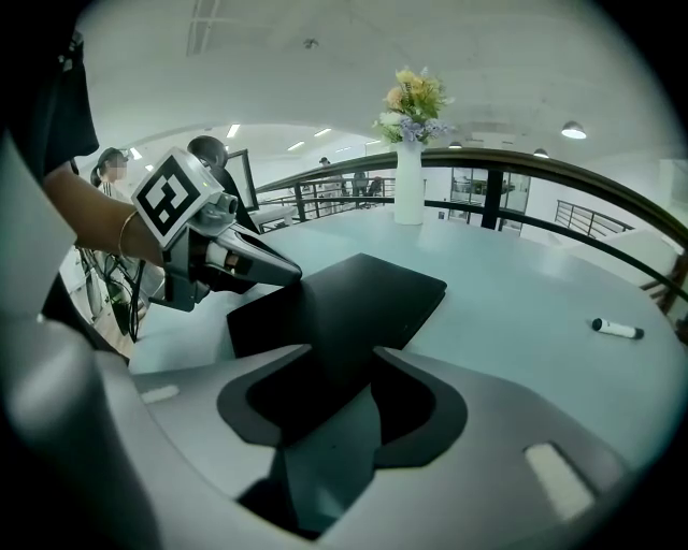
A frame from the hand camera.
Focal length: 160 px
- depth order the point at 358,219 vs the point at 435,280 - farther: point at 358,219
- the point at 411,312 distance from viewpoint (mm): 141
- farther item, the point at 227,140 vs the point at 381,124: point at 227,140
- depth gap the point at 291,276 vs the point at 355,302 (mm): 45
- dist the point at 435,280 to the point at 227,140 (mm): 5715
